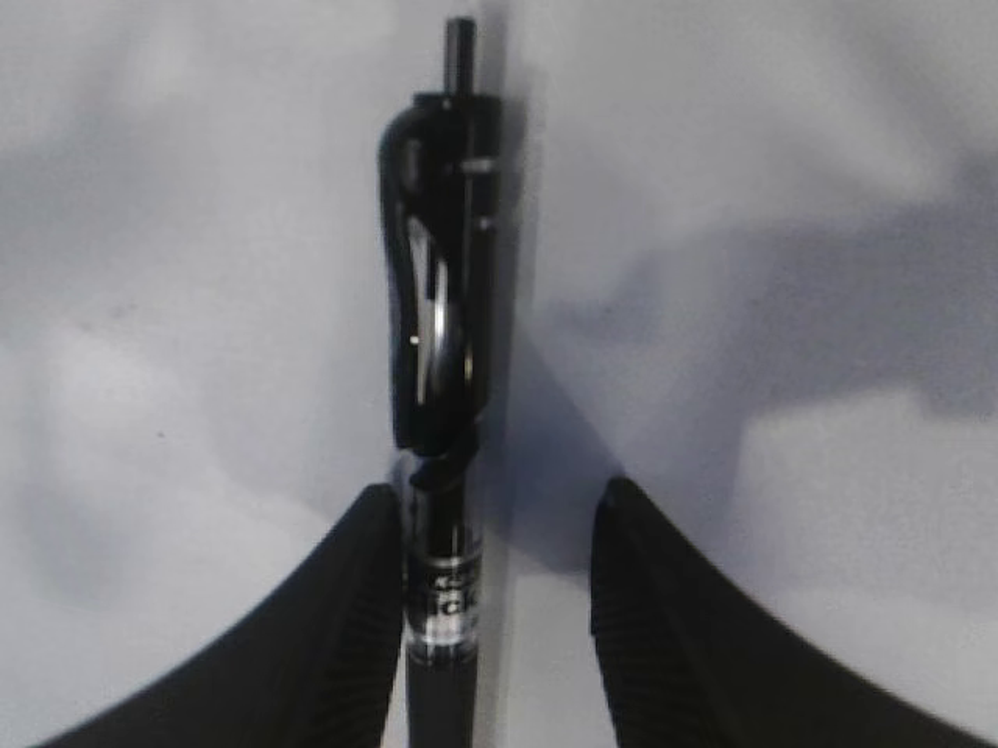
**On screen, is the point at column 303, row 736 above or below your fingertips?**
The point at column 303, row 736 appears below the fingertips in the camera image.

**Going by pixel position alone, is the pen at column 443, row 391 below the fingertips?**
No.

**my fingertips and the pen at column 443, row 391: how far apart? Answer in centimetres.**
I'd put it at 2.7 centimetres.

